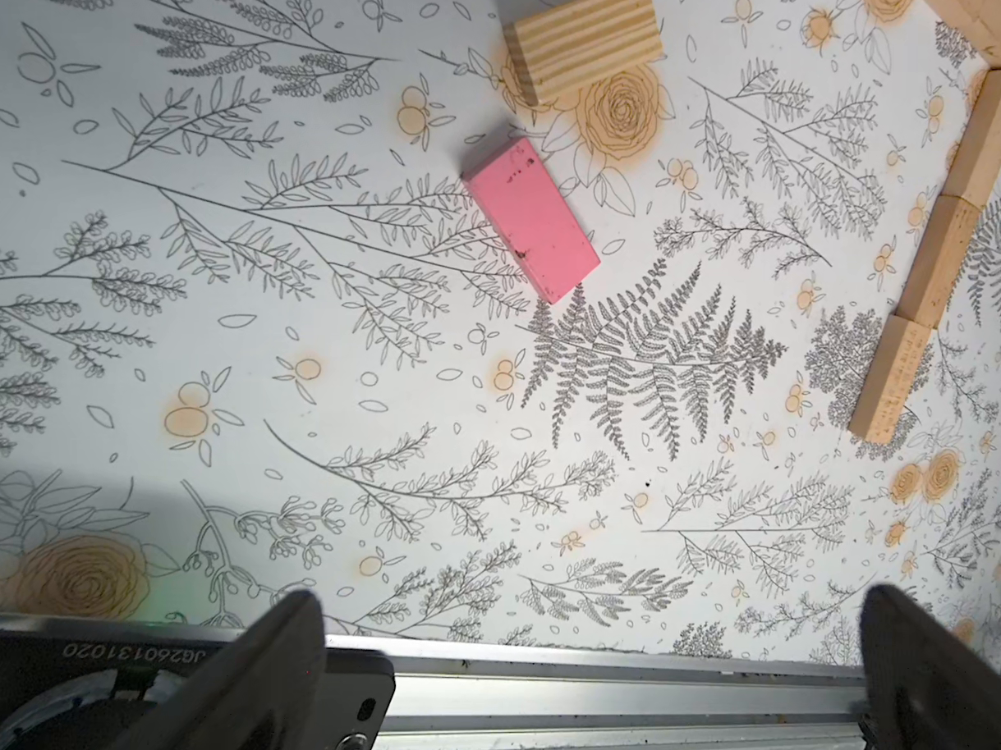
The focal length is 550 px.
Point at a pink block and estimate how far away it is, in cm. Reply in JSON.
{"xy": [519, 197], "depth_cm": 21.8}
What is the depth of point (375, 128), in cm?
20.5
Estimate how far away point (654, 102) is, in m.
0.250
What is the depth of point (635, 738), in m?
0.336
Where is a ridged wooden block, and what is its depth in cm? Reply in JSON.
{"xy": [573, 43], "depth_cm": 21.3}
